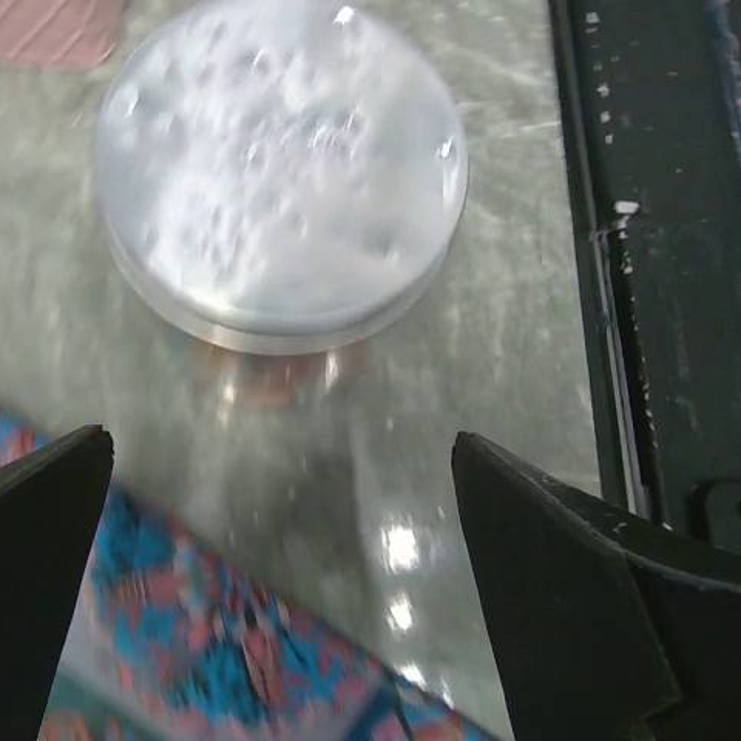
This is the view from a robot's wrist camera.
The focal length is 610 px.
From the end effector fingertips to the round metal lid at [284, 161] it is 6.7 cm.
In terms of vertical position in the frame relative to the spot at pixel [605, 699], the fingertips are further up.
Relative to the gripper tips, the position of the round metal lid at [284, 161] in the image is higher.
